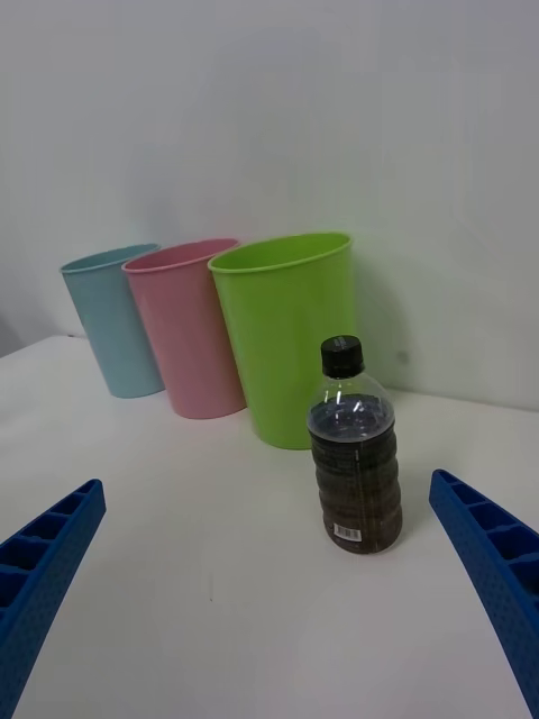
Question: How far away does the spot at pixel <496, 33> sit from the point where this was shot? Answer in a sentence.
Answer: The depth of the spot at pixel <496, 33> is 15.0 inches.

Question: What depth does the camera see the bottle seen at <354, 449> at? Answer in a sentence.
Answer: The camera is separated from the bottle seen at <354, 449> by 12.7 inches.

Question: How do the spot at pixel <350, 478> and the spot at pixel <107, 430> compare, which is closer to the camera? Answer in a sentence.
Answer: When the spot at pixel <350, 478> and the spot at pixel <107, 430> are compared by distance to the camera, the closer is the spot at pixel <350, 478>.

Question: What distance separates the bottle seen at <354, 449> from the spot at pixel <51, 346>? Answer in a sentence.
Answer: distance from the bottle seen at <354, 449> to the spot at pixel <51, 346> is roughly 37.7 inches

